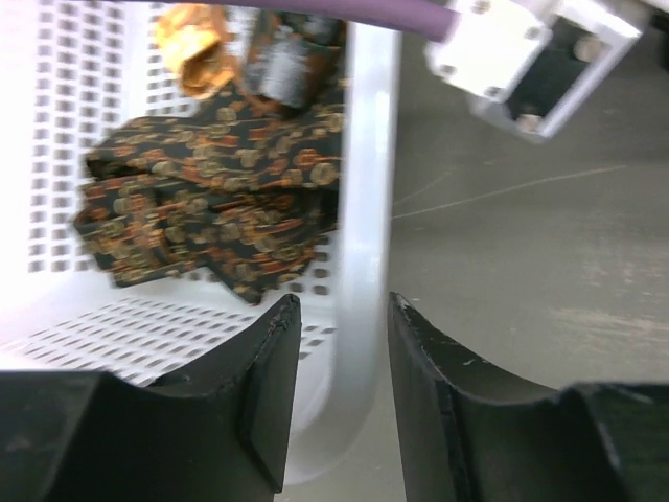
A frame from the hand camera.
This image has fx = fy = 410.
<question>How far from the spot at pixel column 496, row 354 is the spot at pixel column 642, row 36 (cm)? Tell me briefly.</question>
<answer>About 15.2 cm apart.</answer>
<question>So is the spot at pixel column 642, row 36 further from the camera than 30 cm, would you say? Write 1 for yes and 0 for no.</question>
<answer>0</answer>
<question>Tell me the distance from the camera to the spot at pixel column 496, row 354. Measure in cm. Answer in a sentence.</question>
<answer>Its depth is about 19.7 cm.</answer>
<question>Calculate the distance from the spot at pixel column 428, row 408 to the spot at pixel column 227, row 393. Measure in cm. Answer in a sentence.</question>
<answer>That's roughly 3.6 cm.</answer>
<question>How far from the camera would you say the spot at pixel column 227, row 393 is (cm)? Tell me briefly.</question>
<answer>Depth: 6.3 cm.</answer>
<question>Which is at a greater distance from the camera, the spot at pixel column 428, row 408 or the spot at pixel column 448, row 91? Answer in a sentence.</question>
<answer>The spot at pixel column 448, row 91 is farther.</answer>
<question>Kindly provide the distance between the spot at pixel column 187, row 16 and the spot at pixel column 614, row 137. Measure in cm. Tell me briefly.</question>
<answer>Roughly 22.7 cm in a straight line.</answer>
<question>How far off is the spot at pixel column 614, row 137 from whoever took this picture (cm)? Tell me briefly.</question>
<answer>17.6 cm, roughly.</answer>
